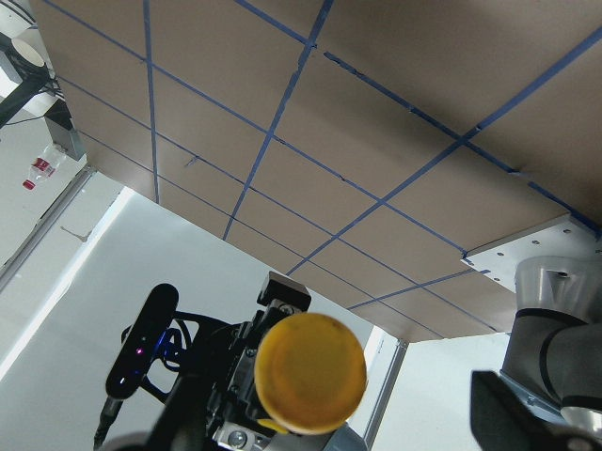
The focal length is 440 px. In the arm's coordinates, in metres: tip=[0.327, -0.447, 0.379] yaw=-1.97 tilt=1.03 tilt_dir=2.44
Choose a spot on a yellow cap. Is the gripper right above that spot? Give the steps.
Yellow cap: at (310, 365)
Where the gripper would land: above the image
Gap right in the image ≈ -0.008 m
Gap up in the image ≈ 0.023 m (measured parallel to the ground, though from here the point appears below the landing spot)
Image right, in the arm's axes = (cos(yaw), sin(yaw)) = (cos(-1.97), sin(-1.97)) = (-0.389, -0.921)
Image up, in the arm's axes = (-sin(yaw), cos(yaw)) = (0.921, -0.389)
Move = gap right × image right + gap up × image up = -0.008 × (-0.389, -0.921) + 0.023 × (0.921, -0.389) = (0.024, -0.002) m
New position = tip + move = (0.327, -0.447) + (0.024, -0.002) = (0.351, -0.449) m
Length of the move = √(0.024² + (-0.002)²) = 0.024 m
Lined up (within 0.02 m)? 0.024 ≥ 0.02, so no
